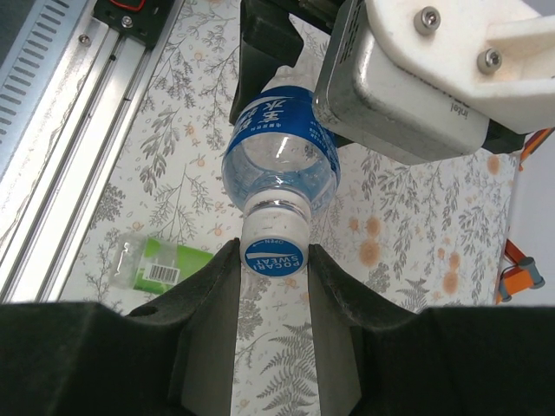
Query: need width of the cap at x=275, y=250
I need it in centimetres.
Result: approximately 3 cm
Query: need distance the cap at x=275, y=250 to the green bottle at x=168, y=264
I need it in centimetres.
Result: approximately 24 cm
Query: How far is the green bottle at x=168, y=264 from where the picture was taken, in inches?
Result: approximately 14 in
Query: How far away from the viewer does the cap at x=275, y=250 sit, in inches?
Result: approximately 5 in
